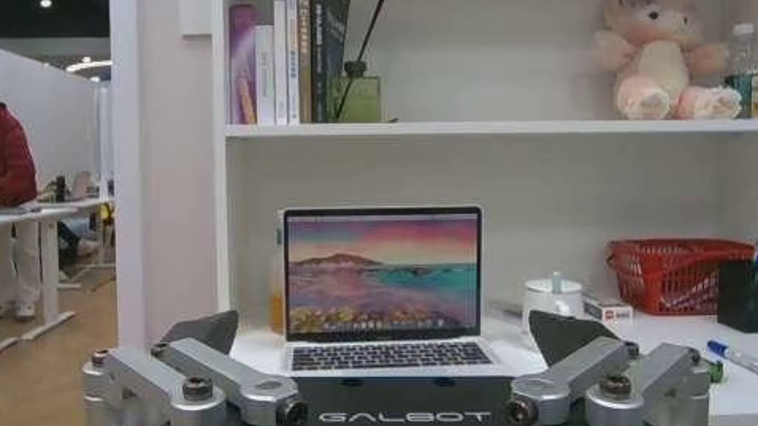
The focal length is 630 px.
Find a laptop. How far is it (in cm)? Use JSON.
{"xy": [379, 281], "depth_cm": 95.0}
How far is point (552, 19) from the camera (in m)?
1.253
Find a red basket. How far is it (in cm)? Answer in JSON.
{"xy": [665, 274], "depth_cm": 109.4}
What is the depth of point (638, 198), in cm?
127.3
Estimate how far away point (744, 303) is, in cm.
100.4
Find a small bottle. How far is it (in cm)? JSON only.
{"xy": [742, 67], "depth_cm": 113.1}
